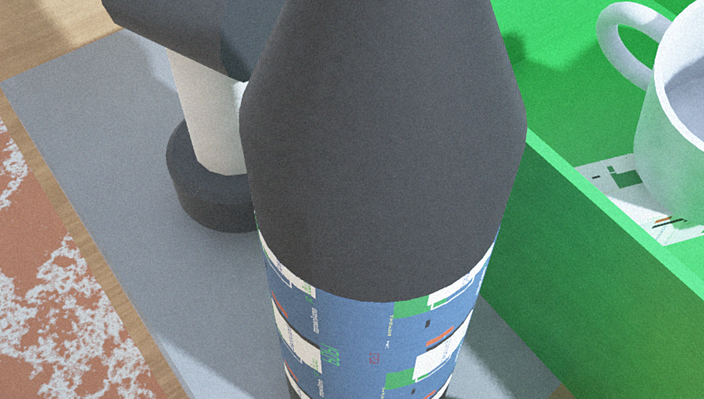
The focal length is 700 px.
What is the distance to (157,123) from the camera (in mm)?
430

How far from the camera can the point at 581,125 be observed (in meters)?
0.426

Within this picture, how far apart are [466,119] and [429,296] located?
0.197 ft

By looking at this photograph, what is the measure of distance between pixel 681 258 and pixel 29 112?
0.390 m

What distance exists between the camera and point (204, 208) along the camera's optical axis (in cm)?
36.4

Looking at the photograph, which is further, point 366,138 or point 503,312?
point 503,312

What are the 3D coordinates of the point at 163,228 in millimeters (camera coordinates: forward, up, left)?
(385, -16, 104)

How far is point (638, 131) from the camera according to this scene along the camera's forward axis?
1.124ft

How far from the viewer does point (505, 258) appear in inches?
12.67

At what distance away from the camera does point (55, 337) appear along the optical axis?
4.004 feet

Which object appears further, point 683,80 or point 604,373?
point 683,80

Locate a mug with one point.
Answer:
[658,127]

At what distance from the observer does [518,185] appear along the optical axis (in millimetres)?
284

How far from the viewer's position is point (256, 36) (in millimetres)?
288

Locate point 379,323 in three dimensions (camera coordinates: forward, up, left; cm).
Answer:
(20.3, -3.6, -0.8)

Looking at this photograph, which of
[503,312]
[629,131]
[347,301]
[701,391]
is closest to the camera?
[347,301]

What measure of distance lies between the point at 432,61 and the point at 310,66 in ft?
0.085

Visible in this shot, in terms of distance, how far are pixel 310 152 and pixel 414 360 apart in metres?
0.101
